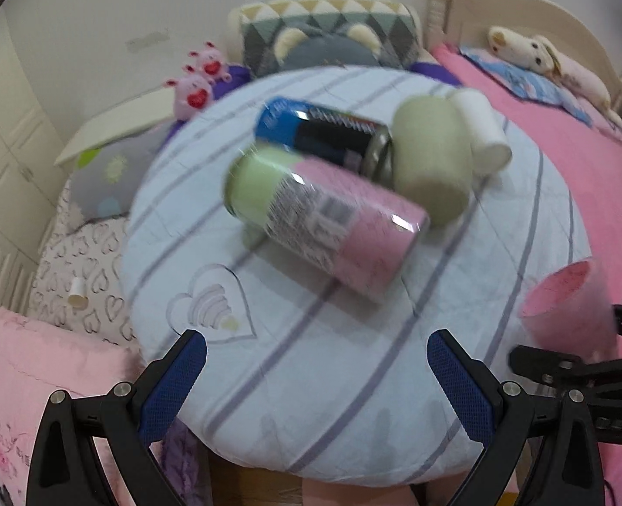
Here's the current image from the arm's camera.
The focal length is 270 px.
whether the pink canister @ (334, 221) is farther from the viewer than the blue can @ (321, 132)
no
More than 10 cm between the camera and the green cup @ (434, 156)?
yes
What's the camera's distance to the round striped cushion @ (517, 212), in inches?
8.3 in
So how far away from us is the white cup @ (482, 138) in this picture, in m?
0.204 m
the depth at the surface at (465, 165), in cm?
17.5 cm
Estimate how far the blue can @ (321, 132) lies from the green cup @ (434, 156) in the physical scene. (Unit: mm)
89 mm
